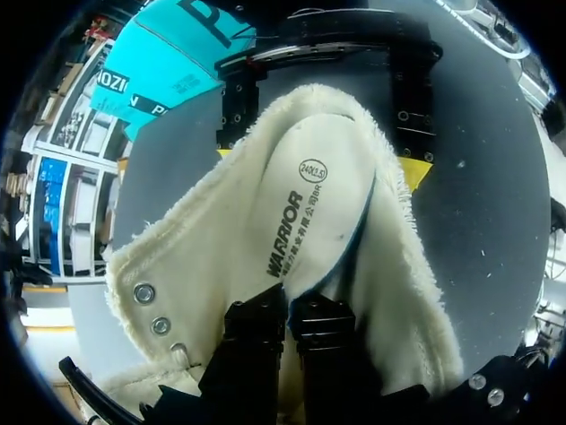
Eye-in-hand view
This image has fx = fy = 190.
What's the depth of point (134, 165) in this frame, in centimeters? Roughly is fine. 29 cm
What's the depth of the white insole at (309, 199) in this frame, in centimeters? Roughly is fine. 10 cm
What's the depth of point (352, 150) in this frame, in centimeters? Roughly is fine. 9 cm
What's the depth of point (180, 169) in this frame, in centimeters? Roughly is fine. 20 cm
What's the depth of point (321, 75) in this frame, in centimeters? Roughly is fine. 13 cm
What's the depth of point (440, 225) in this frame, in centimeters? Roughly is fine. 9 cm
